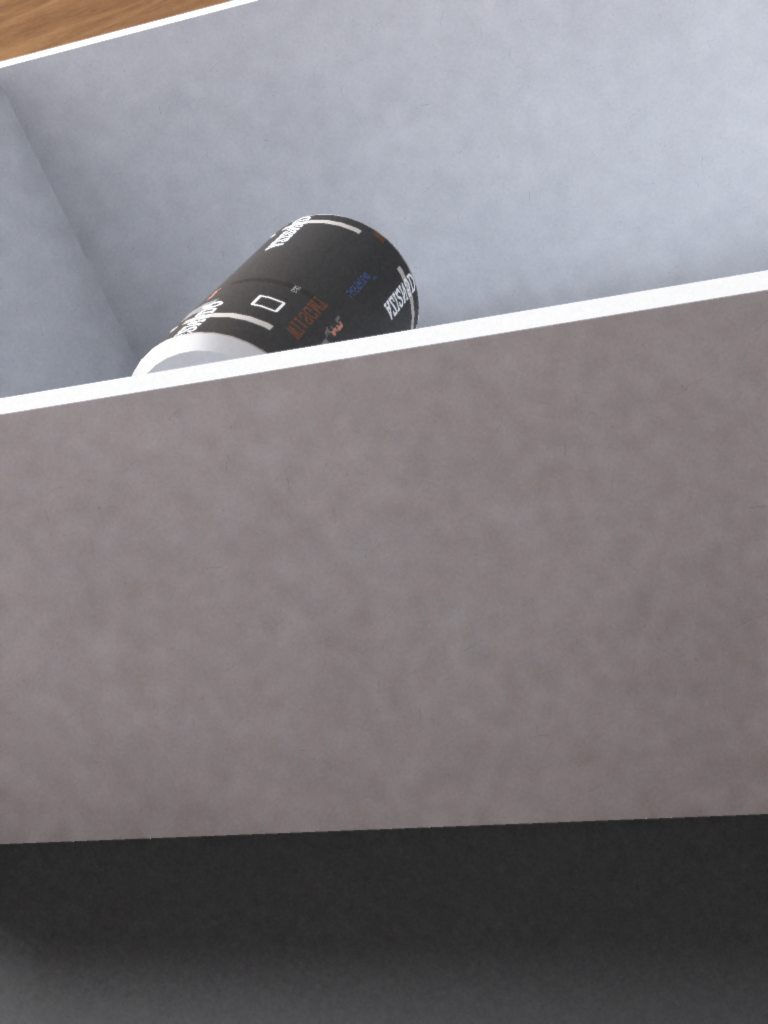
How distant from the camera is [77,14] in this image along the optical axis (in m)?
2.869

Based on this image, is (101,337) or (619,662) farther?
(101,337)

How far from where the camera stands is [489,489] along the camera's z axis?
38.1 centimetres

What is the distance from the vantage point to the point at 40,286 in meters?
0.686

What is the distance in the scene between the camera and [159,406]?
387 mm

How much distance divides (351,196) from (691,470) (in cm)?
34.6

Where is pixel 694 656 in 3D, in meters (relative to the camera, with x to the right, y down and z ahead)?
(0.082, 0.038, 0.402)

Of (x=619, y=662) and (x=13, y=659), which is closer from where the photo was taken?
(x=619, y=662)

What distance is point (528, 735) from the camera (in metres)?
0.436

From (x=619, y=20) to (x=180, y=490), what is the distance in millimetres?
304

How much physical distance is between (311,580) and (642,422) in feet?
0.348

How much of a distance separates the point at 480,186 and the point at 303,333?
0.199 m

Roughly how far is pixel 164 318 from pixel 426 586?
0.369 m

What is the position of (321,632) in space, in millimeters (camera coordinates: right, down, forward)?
(-17, 34, 427)

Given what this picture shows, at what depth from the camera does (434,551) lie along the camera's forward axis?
1.307ft

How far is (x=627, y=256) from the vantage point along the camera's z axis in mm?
662

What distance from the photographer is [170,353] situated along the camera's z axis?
474mm

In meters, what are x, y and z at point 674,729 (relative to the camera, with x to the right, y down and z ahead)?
(0.080, 0.060, 0.421)

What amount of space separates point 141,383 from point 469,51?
0.292 metres

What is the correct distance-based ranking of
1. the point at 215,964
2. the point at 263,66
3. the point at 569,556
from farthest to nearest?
the point at 263,66 > the point at 215,964 > the point at 569,556

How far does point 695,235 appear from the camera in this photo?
0.648 metres

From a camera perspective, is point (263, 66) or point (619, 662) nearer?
point (619, 662)

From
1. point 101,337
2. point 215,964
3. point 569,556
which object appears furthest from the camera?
point 101,337
